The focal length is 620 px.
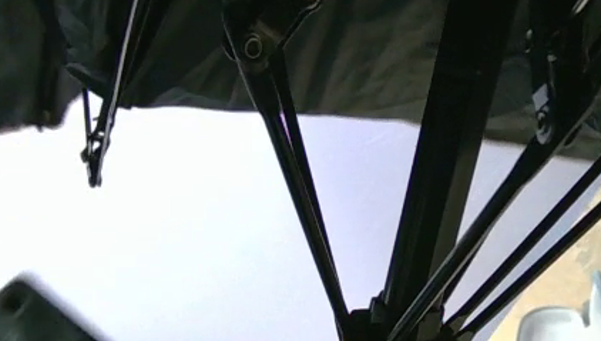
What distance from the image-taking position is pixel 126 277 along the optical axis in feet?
2.426

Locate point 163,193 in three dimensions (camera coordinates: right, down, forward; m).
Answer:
(-0.150, 0.027, 0.720)

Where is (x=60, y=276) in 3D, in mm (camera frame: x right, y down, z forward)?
(-268, 121, 734)

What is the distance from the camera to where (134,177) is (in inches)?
28.12

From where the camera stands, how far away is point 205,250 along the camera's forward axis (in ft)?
2.420

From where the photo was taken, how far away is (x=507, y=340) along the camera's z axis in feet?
2.400

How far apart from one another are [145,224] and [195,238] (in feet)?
0.186

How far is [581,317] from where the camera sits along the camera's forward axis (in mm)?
618

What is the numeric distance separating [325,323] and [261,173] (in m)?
0.208

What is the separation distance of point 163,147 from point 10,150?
15.5 cm

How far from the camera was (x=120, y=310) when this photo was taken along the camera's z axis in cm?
74.8

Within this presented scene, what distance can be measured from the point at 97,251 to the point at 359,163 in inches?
12.35

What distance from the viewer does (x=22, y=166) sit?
707mm

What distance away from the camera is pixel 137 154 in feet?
2.326

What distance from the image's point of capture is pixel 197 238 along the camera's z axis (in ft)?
2.408

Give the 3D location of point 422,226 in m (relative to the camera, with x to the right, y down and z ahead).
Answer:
(0.021, 0.009, 0.103)
